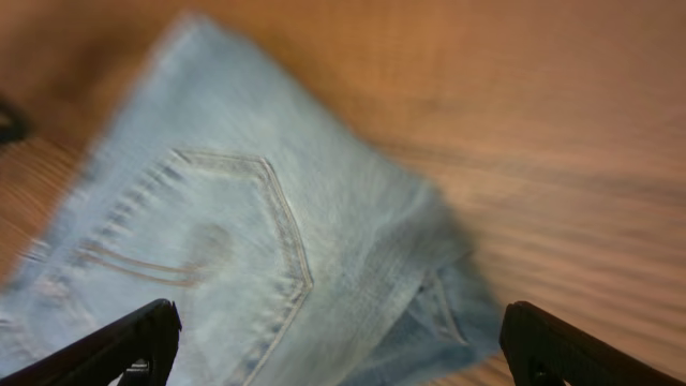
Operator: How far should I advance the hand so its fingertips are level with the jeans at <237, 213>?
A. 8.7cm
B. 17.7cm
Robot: A
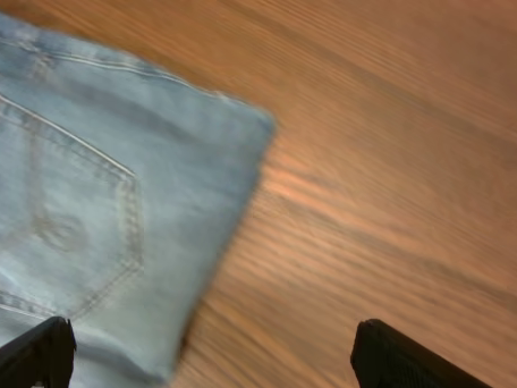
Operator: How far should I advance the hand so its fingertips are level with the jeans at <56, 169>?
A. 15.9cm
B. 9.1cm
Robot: A
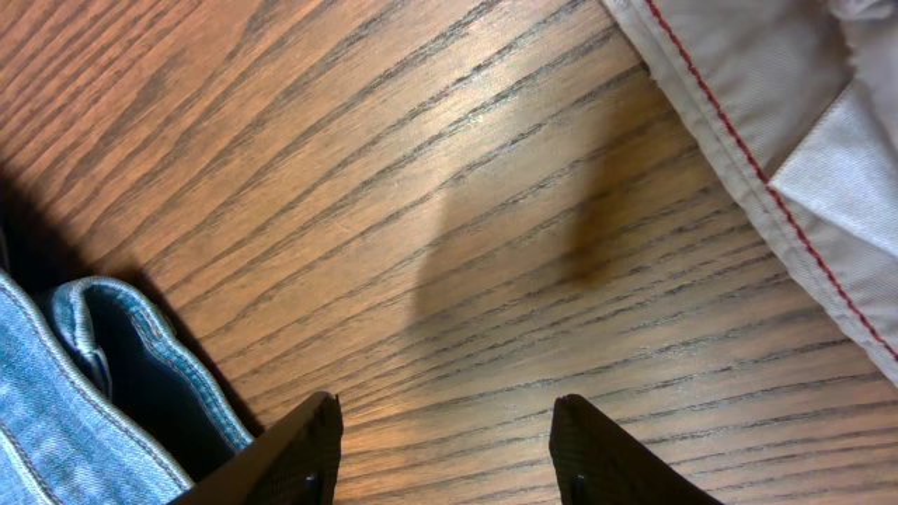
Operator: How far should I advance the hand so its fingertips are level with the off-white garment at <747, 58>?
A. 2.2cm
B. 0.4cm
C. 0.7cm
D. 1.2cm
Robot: A
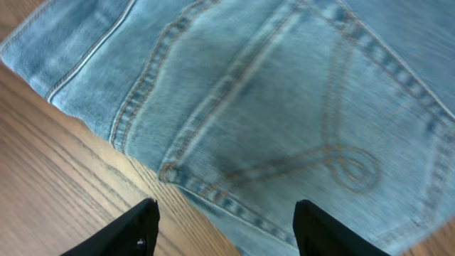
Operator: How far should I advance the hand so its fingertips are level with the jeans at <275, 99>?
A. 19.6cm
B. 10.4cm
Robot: B
